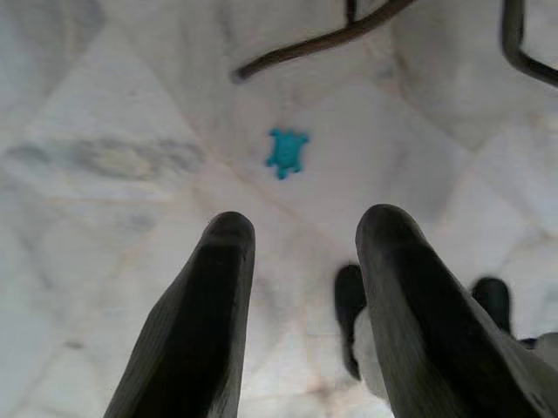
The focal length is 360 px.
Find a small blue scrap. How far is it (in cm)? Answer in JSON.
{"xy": [286, 151], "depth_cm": 61.8}
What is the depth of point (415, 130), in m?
0.634
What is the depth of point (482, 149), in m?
0.631
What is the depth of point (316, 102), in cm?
63.7
